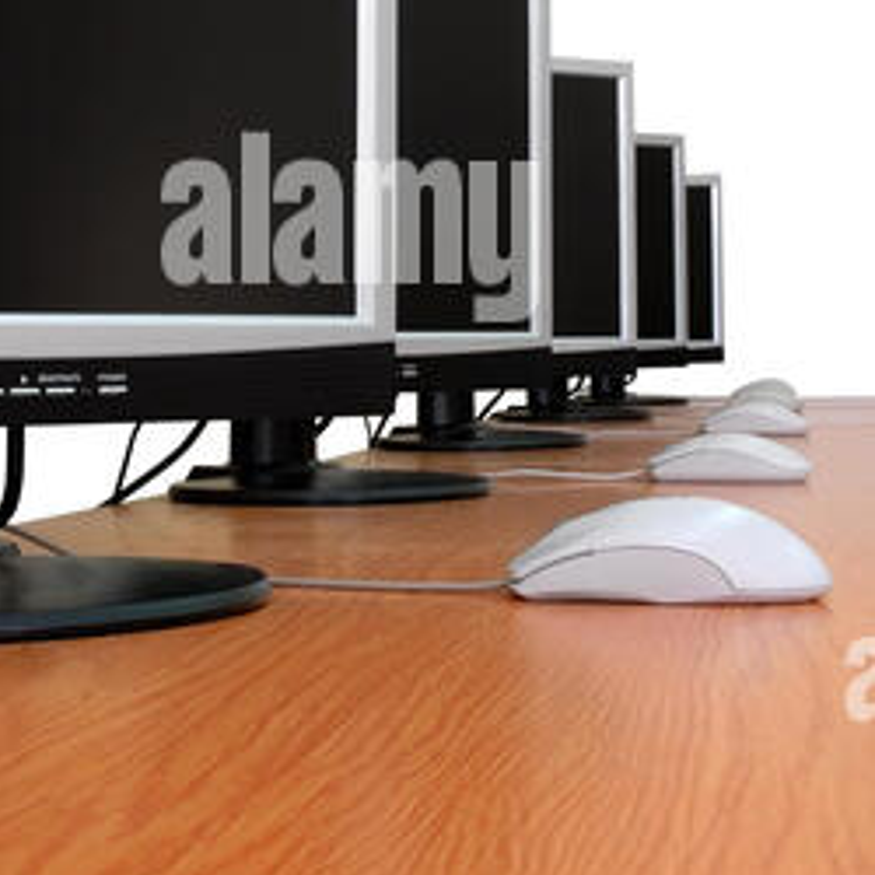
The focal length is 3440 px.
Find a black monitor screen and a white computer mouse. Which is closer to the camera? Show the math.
Black monitor screen: at (463, 99), depth ≈ 238.0 cm
White computer mouse: at (673, 558), depth ≈ 151.8 cm
Compare the depths: 151.8 < 238.0
Answer: white computer mouse
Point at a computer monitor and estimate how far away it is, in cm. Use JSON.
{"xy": [470, 169], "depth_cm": 238.0}
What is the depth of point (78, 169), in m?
1.562
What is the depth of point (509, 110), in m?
2.431
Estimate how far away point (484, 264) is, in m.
2.391
